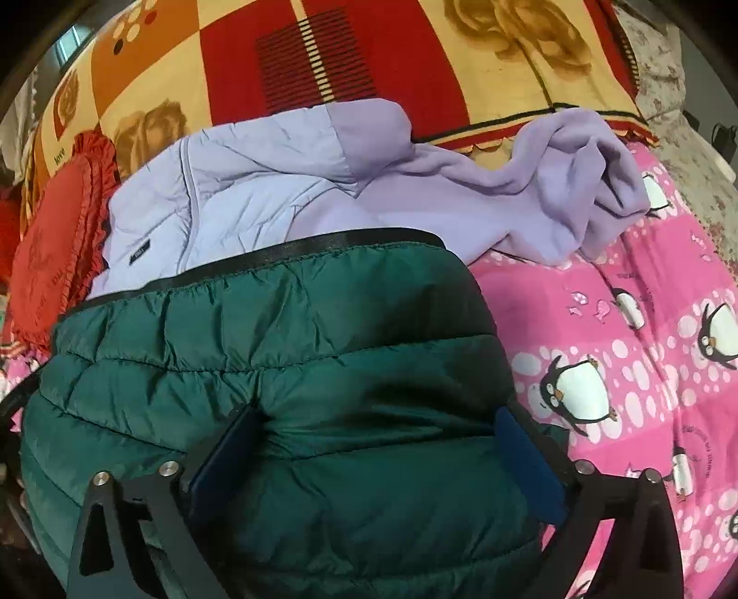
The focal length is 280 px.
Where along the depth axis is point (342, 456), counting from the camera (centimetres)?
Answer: 10.0
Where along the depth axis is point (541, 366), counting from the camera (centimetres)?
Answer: 15.2
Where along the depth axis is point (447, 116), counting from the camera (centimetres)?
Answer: 22.8
